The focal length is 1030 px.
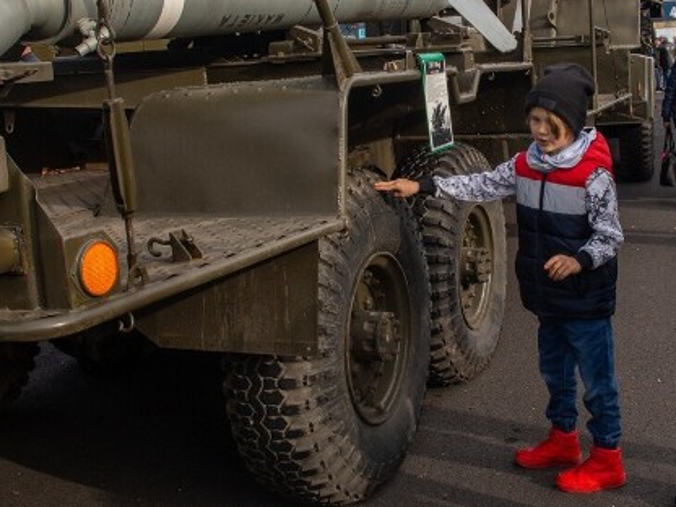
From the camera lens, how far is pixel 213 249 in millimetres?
2777

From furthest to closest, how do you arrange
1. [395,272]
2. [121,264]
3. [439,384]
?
[439,384], [395,272], [121,264]

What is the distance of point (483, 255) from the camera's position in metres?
4.76

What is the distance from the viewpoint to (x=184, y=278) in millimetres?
2535

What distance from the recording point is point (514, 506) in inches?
136

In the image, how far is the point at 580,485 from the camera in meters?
3.50

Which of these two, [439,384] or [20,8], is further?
[439,384]

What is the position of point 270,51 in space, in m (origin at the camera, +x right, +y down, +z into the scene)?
(-0.29, -0.86, 4.41)

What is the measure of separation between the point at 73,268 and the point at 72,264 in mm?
12

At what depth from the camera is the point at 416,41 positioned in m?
4.95

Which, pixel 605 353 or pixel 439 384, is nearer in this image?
pixel 605 353

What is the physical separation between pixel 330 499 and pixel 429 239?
1343 millimetres

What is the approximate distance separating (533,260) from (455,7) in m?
2.17

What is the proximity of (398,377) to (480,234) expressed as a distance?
1.36 meters

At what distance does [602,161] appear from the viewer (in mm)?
3471

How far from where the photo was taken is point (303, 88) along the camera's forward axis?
3126mm

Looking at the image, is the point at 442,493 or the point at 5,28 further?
the point at 442,493

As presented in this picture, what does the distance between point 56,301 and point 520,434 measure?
2.21m

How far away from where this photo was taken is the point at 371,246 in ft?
11.3

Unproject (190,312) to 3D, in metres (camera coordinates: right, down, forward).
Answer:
(-0.43, 0.17, 3.11)

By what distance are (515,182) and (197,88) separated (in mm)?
1160

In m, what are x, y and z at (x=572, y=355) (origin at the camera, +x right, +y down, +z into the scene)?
(0.82, 0.36, 3.56)

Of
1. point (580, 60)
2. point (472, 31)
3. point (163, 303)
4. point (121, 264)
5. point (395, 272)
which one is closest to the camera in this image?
point (121, 264)
